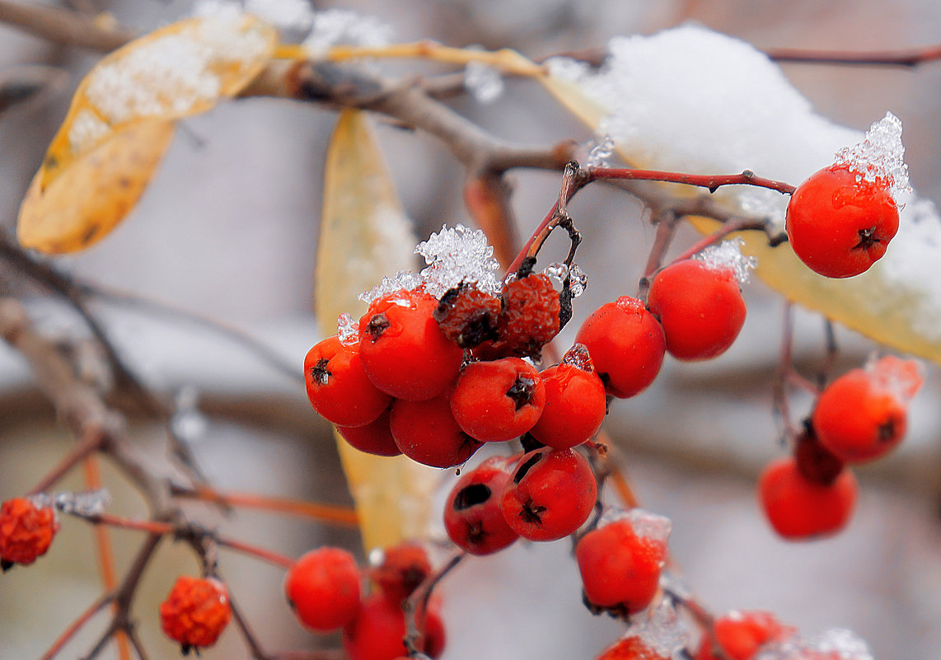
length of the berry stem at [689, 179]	13 millimeters
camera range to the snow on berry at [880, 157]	68 millimeters
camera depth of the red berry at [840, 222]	67 millimeters
